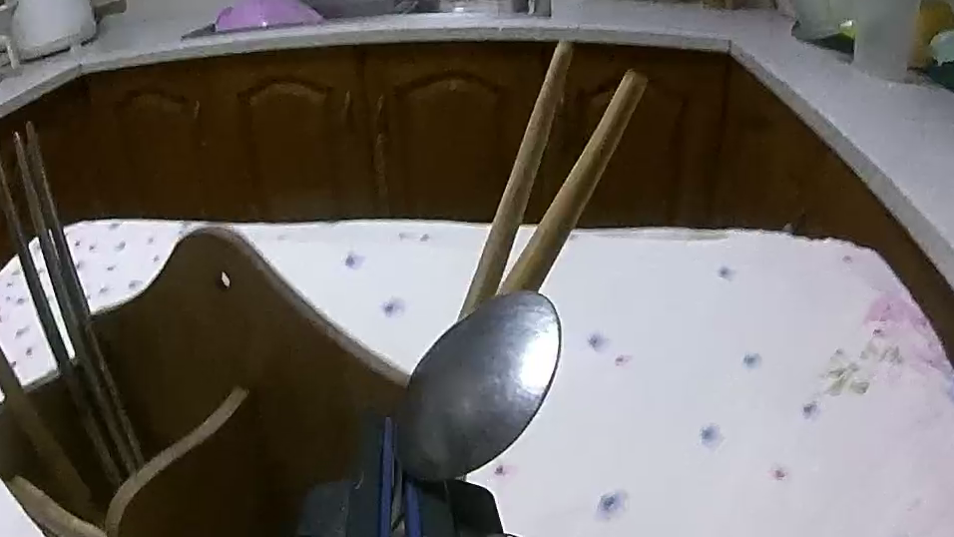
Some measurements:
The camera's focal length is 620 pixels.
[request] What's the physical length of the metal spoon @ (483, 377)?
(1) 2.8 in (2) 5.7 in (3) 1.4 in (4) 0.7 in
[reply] (3)
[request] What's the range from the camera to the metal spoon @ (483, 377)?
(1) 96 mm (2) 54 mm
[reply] (1)
